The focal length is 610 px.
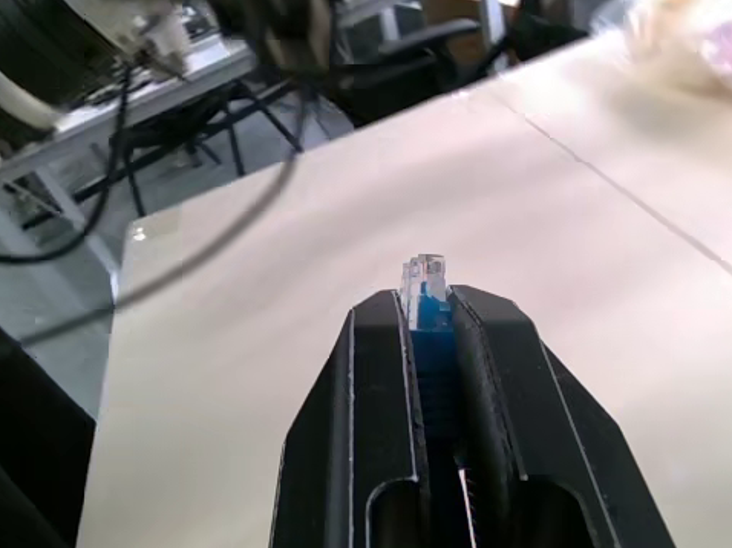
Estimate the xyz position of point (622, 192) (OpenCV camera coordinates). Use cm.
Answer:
(17.9, -5.7, 41.9)

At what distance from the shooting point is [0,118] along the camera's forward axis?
0.24 m

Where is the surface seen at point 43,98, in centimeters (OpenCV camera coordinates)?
(-13.1, -7.1, 24.5)

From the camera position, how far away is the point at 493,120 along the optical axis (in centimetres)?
56.3

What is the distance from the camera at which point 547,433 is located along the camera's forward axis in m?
0.06

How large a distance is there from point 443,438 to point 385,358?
13 mm

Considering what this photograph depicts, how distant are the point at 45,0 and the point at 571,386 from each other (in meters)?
0.24

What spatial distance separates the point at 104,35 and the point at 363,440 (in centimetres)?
23.2

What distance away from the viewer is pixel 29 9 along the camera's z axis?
0.738 feet

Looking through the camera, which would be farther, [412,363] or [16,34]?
[16,34]

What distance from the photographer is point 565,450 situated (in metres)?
0.06

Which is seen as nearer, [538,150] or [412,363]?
[412,363]

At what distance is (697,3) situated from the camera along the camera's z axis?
46.8cm

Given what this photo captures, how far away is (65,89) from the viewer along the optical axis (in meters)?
0.25

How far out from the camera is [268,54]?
19.6cm

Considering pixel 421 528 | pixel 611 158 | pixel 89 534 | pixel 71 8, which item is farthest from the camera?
pixel 611 158

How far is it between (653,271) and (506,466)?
322mm

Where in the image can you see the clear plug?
(424, 287)
